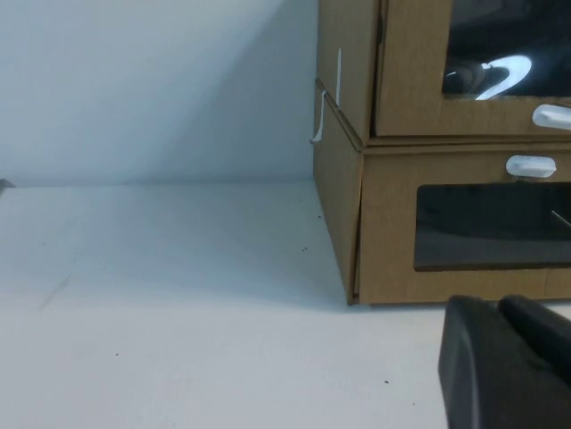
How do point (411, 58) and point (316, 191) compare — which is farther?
point (316, 191)

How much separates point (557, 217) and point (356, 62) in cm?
20.6

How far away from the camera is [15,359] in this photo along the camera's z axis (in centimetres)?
40.2

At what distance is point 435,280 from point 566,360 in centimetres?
36.6

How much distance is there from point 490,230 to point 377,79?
161mm

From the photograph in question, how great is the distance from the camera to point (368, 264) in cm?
43.8

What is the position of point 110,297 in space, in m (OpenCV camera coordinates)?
(-0.150, 0.067, 0.482)

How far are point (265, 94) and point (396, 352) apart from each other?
1.364 ft

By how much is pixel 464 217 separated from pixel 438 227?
0.072ft

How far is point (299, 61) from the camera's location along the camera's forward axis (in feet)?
2.283

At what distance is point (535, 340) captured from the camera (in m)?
0.095

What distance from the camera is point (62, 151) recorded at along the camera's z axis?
72.1cm

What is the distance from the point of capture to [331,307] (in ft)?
1.525

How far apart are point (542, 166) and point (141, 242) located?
39.1 centimetres

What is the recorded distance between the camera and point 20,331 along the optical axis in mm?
435

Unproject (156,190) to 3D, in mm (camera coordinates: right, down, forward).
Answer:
(-165, -41, 722)

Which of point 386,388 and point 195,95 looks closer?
point 386,388

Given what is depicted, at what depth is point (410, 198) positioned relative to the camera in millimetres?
416

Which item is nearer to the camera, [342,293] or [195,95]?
[342,293]

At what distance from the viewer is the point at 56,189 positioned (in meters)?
0.726

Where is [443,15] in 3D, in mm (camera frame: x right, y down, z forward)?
(108, -135, 358)
